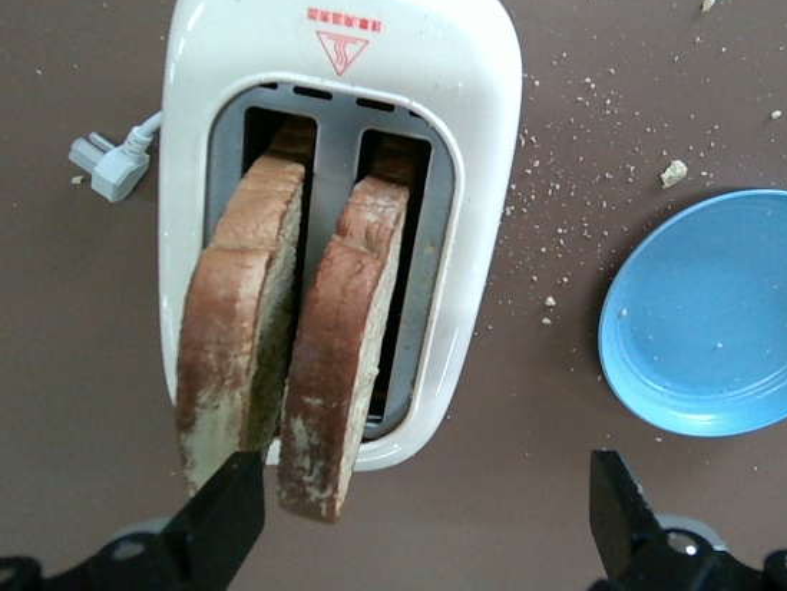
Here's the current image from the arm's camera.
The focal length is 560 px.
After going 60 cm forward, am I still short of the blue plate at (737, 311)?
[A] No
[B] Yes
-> [A] No
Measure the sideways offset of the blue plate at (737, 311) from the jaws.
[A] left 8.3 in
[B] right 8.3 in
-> [B] right 8.3 in
